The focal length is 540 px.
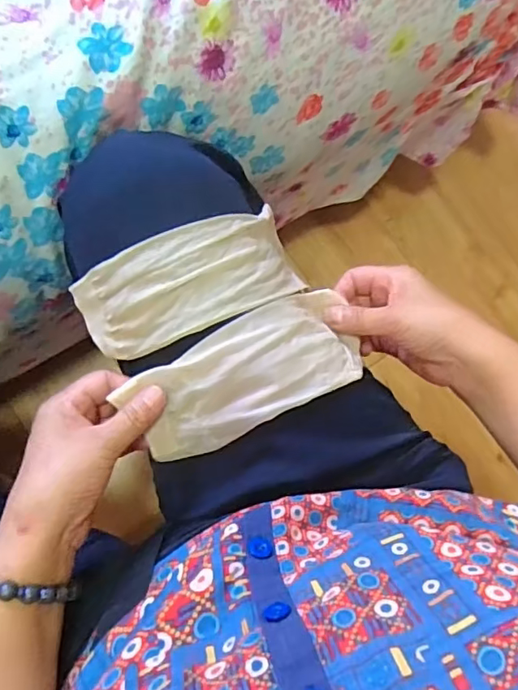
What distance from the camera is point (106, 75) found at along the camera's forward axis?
395mm

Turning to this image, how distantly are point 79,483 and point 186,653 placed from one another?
0.119 metres

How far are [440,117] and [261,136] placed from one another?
345mm

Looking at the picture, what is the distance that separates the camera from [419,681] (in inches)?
7.71

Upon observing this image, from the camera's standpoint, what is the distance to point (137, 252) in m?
0.355

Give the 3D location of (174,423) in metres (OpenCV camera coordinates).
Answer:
(-0.058, 0.054, 0.369)

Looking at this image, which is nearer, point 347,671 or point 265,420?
point 347,671

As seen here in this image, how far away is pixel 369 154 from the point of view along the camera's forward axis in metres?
0.693

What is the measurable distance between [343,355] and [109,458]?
17.7 centimetres

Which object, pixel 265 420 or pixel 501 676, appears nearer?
pixel 501 676

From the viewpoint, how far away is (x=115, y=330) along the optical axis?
0.371 metres

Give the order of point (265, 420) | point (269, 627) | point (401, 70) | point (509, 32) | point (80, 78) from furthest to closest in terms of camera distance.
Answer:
1. point (509, 32)
2. point (401, 70)
3. point (80, 78)
4. point (265, 420)
5. point (269, 627)

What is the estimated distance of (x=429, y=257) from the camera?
90.1cm

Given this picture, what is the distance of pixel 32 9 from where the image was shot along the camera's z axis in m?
0.386

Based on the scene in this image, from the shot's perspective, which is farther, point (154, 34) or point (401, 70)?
point (401, 70)

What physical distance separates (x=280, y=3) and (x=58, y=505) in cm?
40.4

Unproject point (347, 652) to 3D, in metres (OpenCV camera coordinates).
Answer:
(0.036, 0.123, 0.215)

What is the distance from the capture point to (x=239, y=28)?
42.4cm

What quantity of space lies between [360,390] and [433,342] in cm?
6.2

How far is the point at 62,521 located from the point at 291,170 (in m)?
0.414

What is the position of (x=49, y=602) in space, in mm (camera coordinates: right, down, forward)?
(-119, 147, 307)

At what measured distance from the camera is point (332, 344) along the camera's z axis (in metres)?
0.389

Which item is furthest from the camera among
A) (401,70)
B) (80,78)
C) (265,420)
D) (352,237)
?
(352,237)
